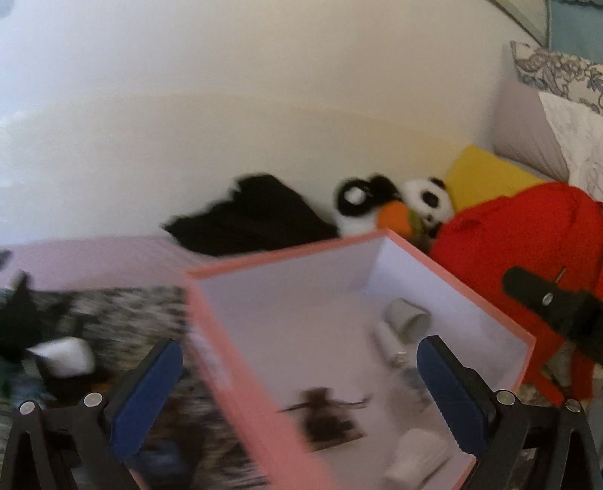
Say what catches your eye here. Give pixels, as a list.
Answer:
- mottled desk (124, 313)

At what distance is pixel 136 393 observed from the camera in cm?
5.1

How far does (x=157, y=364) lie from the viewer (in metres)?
0.069

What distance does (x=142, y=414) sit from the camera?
0.049 meters

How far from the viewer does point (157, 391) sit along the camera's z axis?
0.063 metres

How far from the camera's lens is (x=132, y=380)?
5.6 centimetres

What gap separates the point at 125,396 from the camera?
0.048 meters

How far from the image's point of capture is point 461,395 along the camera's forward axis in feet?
0.157

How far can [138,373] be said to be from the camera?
0.197 feet
